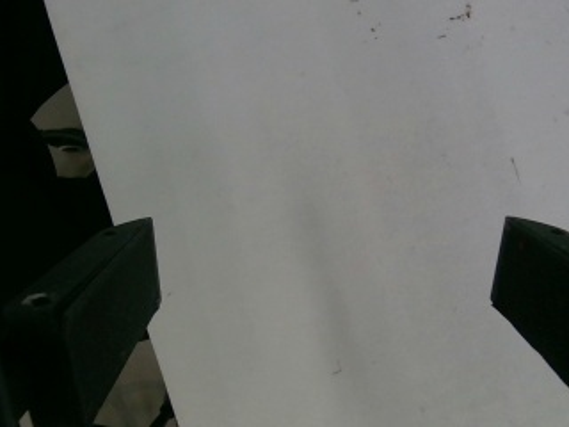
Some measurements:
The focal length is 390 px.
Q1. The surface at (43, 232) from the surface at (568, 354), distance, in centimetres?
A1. My estimate is 40.6 cm.

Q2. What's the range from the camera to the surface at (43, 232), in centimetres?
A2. Approximately 36.6 cm.

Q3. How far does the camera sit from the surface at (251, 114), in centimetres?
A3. Looks like 23.2 cm.

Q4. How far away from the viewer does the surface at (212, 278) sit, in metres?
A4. Depth: 0.230 m.

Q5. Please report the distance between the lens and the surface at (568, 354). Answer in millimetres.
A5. About 73 mm from the camera.

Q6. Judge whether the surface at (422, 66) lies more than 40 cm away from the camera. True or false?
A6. False

